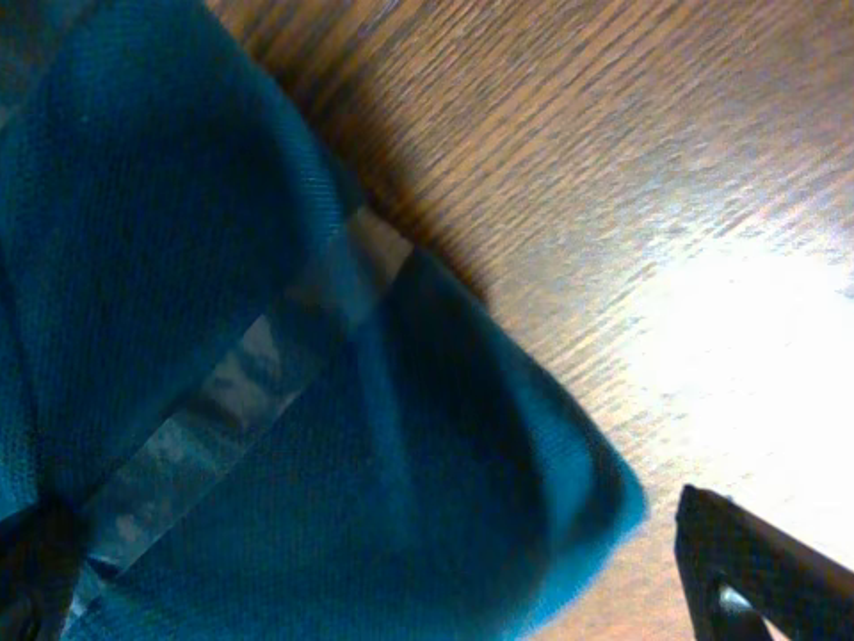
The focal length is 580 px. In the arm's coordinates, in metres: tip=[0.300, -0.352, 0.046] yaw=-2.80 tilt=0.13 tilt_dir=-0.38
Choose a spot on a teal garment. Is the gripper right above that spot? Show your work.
Teal garment: pixel (422, 513)
Going straight down, the gripper lands at: (366, 431)
Gap right in the picture ≈ 0.013 m
Gap up in the picture ≈ -0.020 m
Picture right, in the arm's axes = (cos(yaw), sin(yaw)) = (cos(-2.80), sin(-2.80)) = (-0.942, -0.335)
Picture up, in the arm's axes = (-sin(yaw), cos(yaw)) = (0.335, -0.942)
Move = gap right · picture right + gap up · picture up = 0.013 · (-0.942, -0.335) + (-0.020) · (0.335, -0.942) = (-0.019, 0.014) m
New position = tip + move = (0.300, -0.352) + (-0.019, 0.014) = (0.281, -0.338) m
Length of the move = √((-0.019)² + 0.014²) = 0.024 m
Lined up (within 0.02 m)? 0.024 ≥ 0.02, so no
